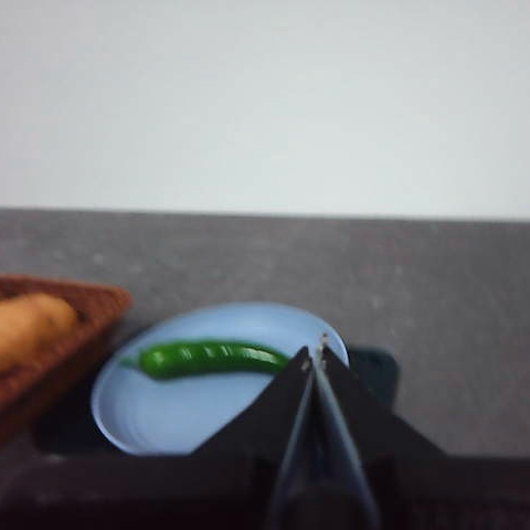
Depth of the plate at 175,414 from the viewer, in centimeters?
around 39.1 centimeters
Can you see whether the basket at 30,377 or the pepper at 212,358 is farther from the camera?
the pepper
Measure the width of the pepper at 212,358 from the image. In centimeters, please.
around 2.9 centimeters
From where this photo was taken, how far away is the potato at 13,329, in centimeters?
around 41.8 centimeters
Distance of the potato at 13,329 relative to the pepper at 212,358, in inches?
around 6.6 inches
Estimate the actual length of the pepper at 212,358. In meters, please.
around 0.122 meters
